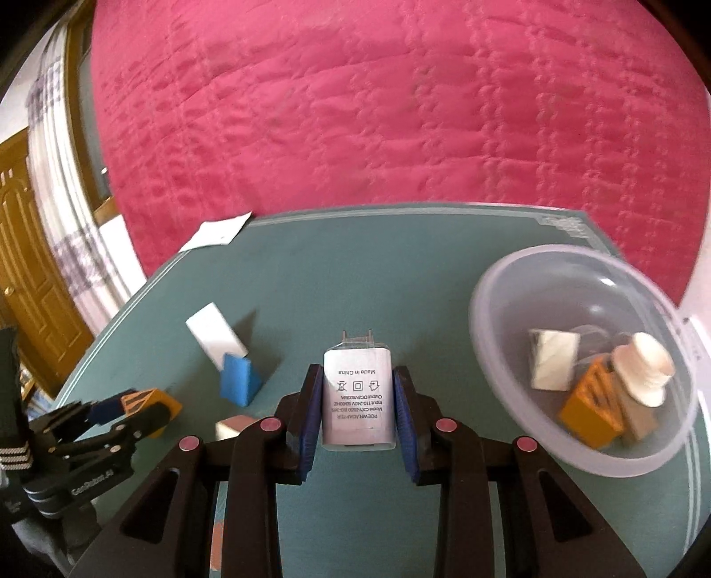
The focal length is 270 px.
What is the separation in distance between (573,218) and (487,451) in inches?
17.48

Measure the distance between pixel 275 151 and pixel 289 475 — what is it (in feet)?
1.654

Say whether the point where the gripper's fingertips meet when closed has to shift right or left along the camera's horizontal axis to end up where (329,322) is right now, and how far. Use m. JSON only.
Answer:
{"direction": "left", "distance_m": 0.026}

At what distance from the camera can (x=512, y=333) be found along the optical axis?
0.192 metres

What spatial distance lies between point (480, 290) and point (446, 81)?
0.343 metres

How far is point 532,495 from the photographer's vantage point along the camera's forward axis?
1.76 inches

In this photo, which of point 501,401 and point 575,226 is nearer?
point 501,401

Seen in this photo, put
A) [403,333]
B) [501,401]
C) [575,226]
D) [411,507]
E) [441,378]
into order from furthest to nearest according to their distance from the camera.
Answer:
1. [575,226]
2. [403,333]
3. [441,378]
4. [501,401]
5. [411,507]

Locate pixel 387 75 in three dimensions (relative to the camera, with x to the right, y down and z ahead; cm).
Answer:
(4.8, -34.8, 31.4)

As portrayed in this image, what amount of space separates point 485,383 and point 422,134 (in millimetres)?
378

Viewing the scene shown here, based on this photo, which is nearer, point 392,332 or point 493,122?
point 392,332

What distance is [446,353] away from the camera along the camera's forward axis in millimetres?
198

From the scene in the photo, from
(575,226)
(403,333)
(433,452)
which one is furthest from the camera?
(575,226)

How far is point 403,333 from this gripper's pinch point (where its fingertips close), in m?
0.099

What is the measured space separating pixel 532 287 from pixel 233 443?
9.92 inches

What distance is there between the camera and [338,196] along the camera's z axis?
46.3cm

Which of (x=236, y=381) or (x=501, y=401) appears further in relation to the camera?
(x=236, y=381)

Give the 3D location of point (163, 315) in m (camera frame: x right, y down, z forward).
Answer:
(-0.264, 0.020, 0.308)

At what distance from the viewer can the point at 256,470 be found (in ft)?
0.192

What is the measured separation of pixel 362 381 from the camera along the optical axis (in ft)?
0.352

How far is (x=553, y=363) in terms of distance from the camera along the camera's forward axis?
0.148 m

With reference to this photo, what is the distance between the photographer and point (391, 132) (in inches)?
14.89

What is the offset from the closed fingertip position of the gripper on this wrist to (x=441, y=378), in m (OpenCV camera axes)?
(0.059, 0.018, 0.052)

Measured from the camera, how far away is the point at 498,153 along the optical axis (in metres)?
0.351

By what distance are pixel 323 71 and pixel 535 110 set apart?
346 mm

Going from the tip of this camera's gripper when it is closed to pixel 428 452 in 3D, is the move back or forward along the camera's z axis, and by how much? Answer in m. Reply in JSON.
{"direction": "back", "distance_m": 0.060}

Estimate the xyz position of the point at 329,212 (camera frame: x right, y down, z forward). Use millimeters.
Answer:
(-47, -152, 454)
